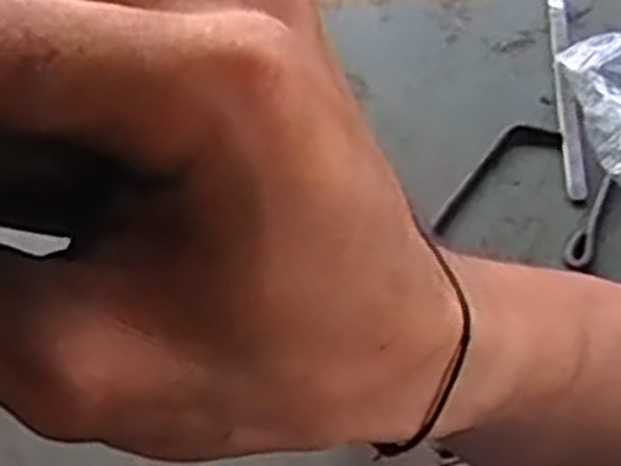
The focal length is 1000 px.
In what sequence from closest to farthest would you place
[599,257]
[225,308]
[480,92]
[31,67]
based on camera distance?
[31,67], [225,308], [599,257], [480,92]

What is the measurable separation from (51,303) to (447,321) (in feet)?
0.26

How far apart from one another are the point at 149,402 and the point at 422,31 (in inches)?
42.36

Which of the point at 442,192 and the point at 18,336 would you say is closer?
the point at 18,336

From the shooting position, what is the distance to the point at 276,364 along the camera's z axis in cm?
15.8

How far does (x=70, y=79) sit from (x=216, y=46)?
0.02m

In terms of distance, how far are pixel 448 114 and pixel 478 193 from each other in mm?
117

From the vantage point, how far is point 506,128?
1118 mm

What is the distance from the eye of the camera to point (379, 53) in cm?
115.7

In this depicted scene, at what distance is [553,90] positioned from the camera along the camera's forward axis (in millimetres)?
1129

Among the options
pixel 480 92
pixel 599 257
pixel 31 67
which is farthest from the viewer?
pixel 480 92

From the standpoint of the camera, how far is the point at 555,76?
1131mm

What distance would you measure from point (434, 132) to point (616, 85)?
0.21 metres

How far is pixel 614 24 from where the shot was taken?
1.16 m

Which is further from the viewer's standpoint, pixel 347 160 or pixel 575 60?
pixel 575 60

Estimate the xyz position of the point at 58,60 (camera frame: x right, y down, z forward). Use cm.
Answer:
(-3.3, -2.2, 13.0)

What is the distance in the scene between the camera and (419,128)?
1110 millimetres

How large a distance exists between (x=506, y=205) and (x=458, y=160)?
0.250 feet

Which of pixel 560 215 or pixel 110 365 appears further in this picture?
pixel 560 215

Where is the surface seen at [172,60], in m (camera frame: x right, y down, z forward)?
(-0.018, -0.023, 0.133)

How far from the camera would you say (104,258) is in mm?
153

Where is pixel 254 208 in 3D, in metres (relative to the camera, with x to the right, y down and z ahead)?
(-0.008, -0.003, 0.142)

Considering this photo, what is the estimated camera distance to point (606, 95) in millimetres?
1100
